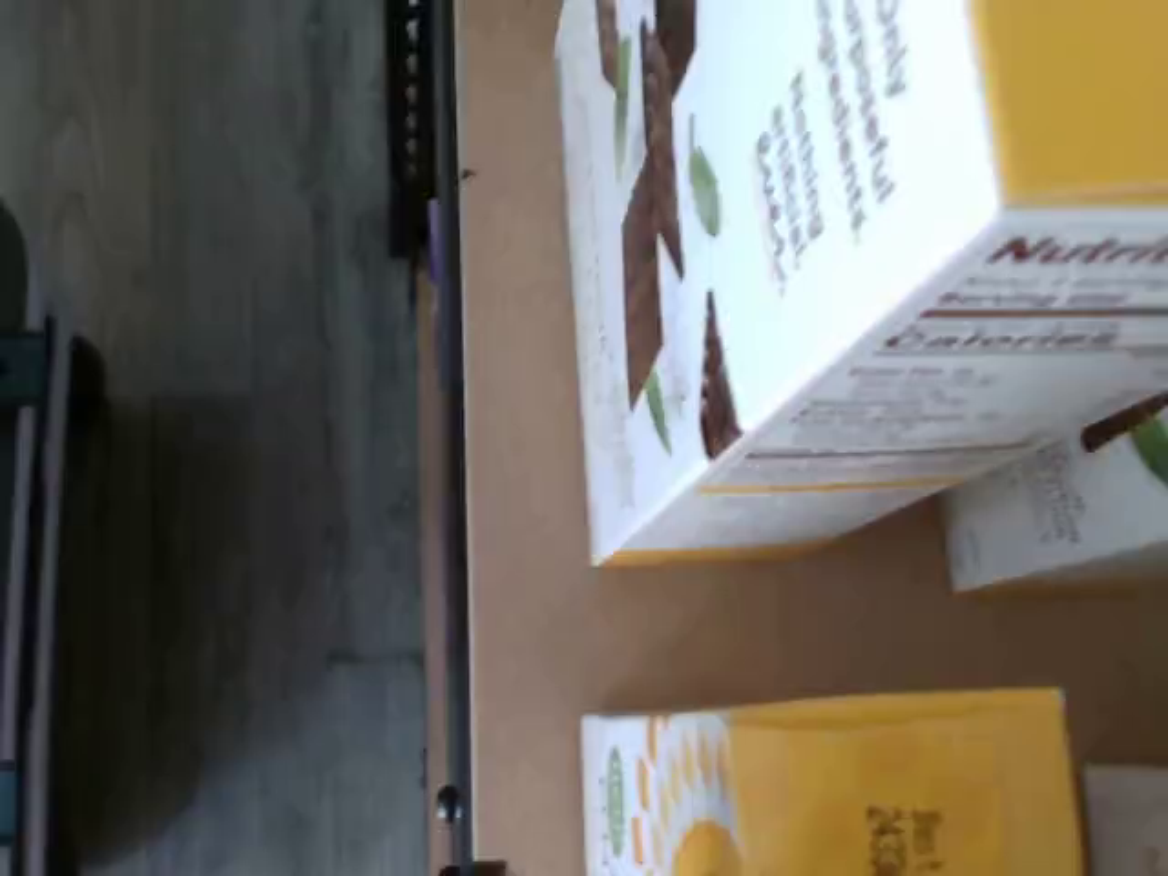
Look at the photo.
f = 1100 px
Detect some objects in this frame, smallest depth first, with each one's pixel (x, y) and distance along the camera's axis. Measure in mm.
1. white cardboard food box: [838, 265]; 111 mm
2. white cardboard food box: [1092, 504]; 224 mm

